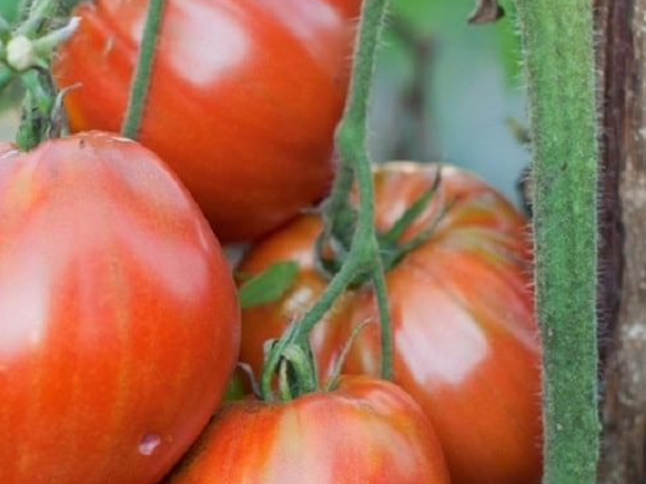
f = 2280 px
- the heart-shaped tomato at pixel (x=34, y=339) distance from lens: 432 millimetres.
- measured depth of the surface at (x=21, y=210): 437 millimetres.
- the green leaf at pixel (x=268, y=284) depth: 517 millimetres.
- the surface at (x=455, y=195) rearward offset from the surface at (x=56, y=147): 98 millimetres.
